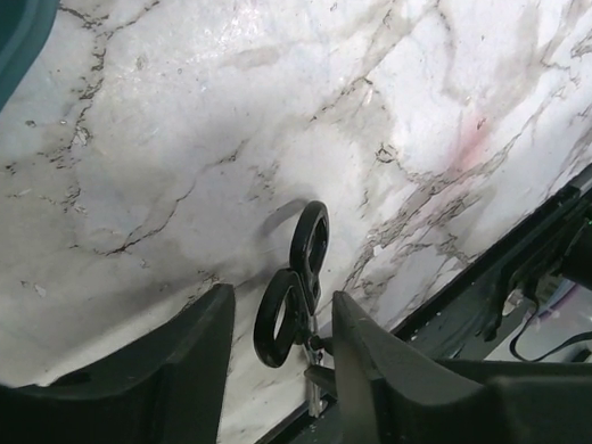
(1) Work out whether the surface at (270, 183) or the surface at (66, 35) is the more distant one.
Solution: The surface at (270, 183).
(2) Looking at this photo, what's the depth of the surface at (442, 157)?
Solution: Approximately 21.8 cm.
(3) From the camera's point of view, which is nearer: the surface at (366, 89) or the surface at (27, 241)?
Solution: The surface at (27, 241).
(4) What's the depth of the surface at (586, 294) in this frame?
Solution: Approximately 51.3 cm.
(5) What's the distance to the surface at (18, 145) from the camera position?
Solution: Approximately 10.4 cm.
